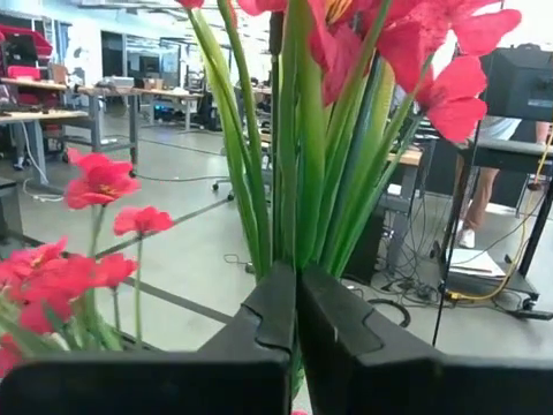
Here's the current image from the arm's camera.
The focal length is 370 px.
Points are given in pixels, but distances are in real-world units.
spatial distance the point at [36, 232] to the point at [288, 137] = 3.2 metres
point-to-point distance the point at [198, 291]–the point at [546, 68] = 2.4 metres
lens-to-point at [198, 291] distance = 2.3 metres
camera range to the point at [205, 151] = 5.3 metres
